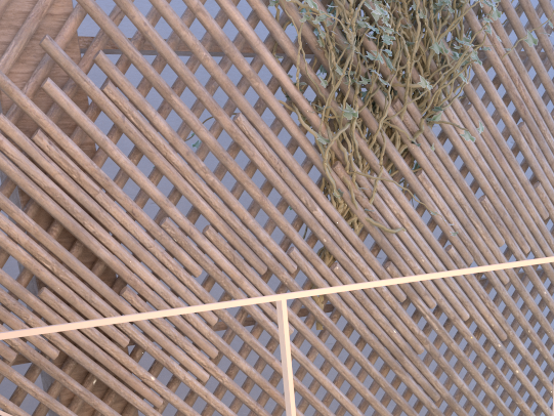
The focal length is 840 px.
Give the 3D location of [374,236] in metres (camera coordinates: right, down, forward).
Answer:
(0.34, 0.09, 3.18)

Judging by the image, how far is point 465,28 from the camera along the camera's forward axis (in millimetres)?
3529

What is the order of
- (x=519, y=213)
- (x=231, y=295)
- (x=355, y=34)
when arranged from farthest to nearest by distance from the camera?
(x=519, y=213) > (x=355, y=34) > (x=231, y=295)

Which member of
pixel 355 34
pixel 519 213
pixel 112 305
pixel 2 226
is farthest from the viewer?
pixel 519 213

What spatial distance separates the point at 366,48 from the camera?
320cm

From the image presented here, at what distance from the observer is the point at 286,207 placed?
9.98 feet

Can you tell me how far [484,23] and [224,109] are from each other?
96 cm

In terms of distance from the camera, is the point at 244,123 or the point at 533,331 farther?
the point at 533,331

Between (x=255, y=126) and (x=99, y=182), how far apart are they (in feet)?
1.82

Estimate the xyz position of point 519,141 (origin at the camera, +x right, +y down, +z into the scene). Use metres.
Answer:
(0.92, -0.22, 3.61)

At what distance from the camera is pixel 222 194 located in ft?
9.31

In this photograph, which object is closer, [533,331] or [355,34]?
[355,34]

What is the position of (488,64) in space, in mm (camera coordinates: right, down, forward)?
(770, -471, 3595)

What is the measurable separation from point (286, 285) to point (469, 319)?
0.94 metres

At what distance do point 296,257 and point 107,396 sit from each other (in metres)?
0.79

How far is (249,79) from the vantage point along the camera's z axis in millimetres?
2928

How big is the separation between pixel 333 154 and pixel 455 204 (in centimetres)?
57

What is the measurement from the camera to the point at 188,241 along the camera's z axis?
276cm

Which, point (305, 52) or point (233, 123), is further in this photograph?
point (305, 52)

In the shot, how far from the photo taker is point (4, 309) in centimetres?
241

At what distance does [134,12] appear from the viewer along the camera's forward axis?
272 cm

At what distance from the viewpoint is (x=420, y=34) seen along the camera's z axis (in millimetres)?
3294

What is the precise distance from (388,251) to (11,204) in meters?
1.33
